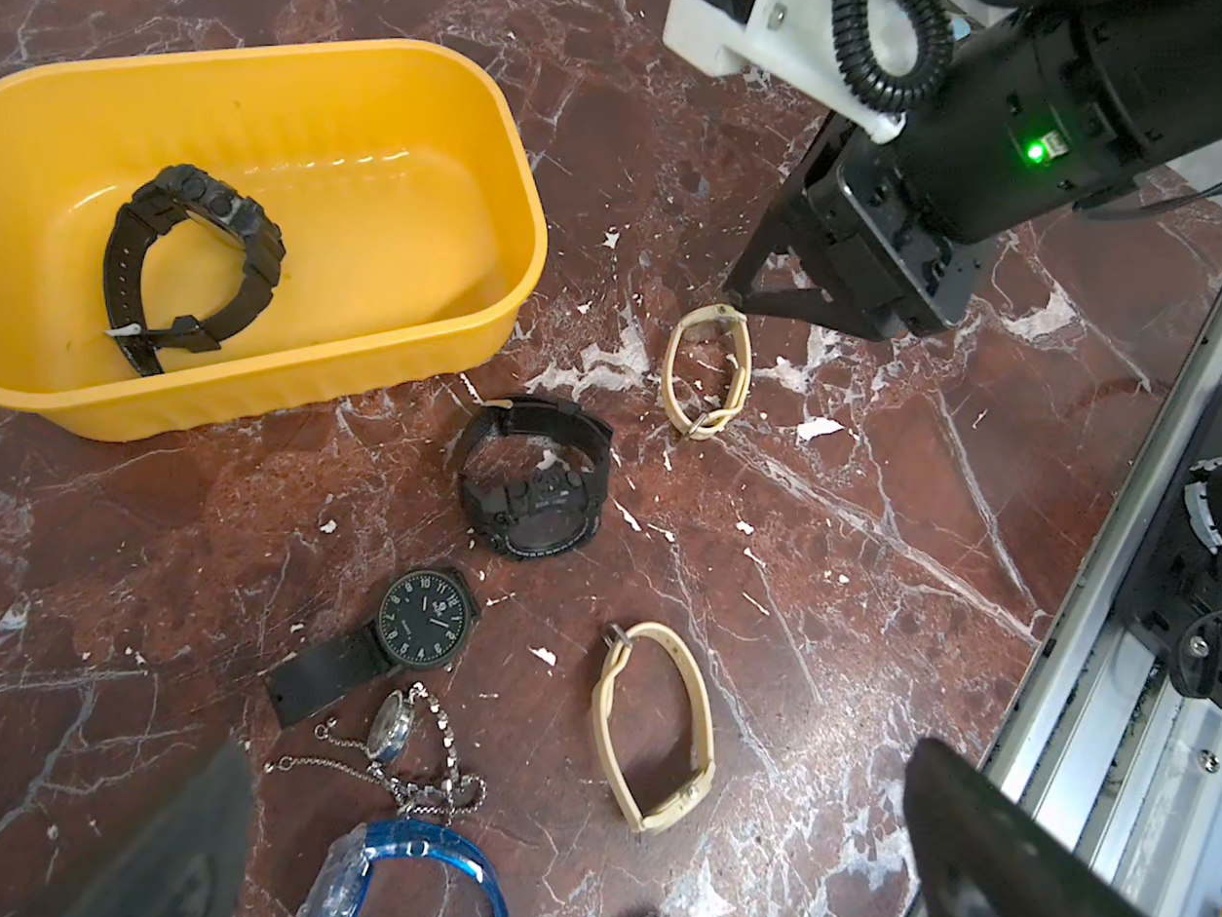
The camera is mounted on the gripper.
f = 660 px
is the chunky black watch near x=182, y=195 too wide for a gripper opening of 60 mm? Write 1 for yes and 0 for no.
1
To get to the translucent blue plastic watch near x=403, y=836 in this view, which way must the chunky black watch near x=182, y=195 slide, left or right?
right
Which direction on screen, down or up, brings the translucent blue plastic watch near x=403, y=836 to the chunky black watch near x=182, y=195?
up
